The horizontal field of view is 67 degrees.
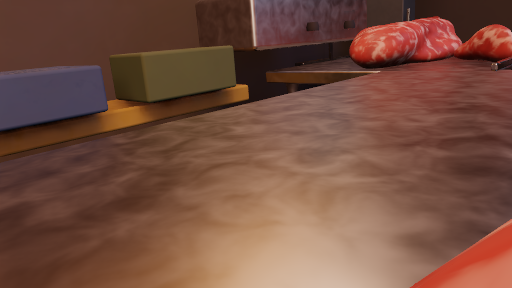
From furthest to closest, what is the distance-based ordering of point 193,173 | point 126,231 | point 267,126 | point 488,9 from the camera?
point 488,9 > point 267,126 > point 193,173 > point 126,231

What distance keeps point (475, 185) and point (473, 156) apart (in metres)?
0.083

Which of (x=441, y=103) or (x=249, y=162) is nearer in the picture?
(x=249, y=162)

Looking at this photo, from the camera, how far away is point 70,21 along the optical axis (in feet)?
5.038

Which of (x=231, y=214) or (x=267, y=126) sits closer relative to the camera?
(x=231, y=214)

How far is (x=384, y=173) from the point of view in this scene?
0.369 metres

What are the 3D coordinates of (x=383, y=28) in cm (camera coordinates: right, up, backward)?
(45.3, 41.0, -136.5)

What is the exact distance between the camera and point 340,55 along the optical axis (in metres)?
2.985

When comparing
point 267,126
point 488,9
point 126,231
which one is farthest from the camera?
point 488,9

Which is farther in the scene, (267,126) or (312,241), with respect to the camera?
(267,126)

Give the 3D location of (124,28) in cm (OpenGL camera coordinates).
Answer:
(-58.2, 51.1, -170.1)

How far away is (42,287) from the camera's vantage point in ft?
0.753

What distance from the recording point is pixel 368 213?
29.1 centimetres

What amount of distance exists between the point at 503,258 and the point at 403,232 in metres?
0.232

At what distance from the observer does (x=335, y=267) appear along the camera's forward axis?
22.7cm

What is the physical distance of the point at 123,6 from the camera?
1.685 m

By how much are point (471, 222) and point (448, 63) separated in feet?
4.131

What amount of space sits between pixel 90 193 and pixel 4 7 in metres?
1.347

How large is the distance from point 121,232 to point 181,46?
174.9 centimetres

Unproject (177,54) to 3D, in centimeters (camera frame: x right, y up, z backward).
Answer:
(-23.2, 26.4, -113.4)

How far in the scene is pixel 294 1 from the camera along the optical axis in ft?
5.221

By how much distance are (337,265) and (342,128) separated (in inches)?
13.68

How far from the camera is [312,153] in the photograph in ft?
1.471
